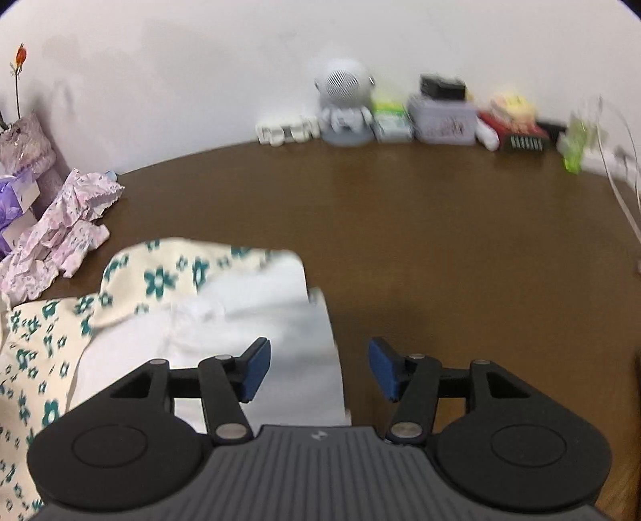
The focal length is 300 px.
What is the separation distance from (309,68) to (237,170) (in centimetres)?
20.8

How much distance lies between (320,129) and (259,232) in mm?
256

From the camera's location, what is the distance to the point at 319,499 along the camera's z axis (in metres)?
0.04

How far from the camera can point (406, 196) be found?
0.32 m

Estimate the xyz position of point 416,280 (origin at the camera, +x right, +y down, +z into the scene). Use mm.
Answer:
(79, 7, 239)

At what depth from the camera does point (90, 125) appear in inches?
16.96

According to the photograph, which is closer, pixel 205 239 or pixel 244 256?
pixel 244 256

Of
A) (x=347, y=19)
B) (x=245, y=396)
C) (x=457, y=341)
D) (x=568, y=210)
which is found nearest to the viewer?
(x=245, y=396)

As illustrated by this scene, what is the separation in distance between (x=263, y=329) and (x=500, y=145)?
1.471ft

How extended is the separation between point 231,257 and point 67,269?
0.857 ft

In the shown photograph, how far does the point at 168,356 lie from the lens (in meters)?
0.21

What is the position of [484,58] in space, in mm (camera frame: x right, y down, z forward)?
(285, -371, 363)

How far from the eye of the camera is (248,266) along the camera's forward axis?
0.773ft

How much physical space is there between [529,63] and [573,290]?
1.481 ft

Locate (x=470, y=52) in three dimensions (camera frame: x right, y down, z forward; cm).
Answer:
(25.4, -37.4, 36.1)

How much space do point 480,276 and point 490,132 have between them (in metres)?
0.31

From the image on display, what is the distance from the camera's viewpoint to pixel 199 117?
460 millimetres

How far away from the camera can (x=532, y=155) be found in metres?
0.38

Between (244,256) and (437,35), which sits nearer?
(244,256)

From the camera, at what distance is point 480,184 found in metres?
0.33

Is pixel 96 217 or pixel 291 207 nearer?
pixel 291 207

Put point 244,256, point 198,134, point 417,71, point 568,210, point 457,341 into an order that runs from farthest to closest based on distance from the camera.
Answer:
point 198,134
point 417,71
point 568,210
point 244,256
point 457,341

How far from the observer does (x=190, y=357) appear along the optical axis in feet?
0.67
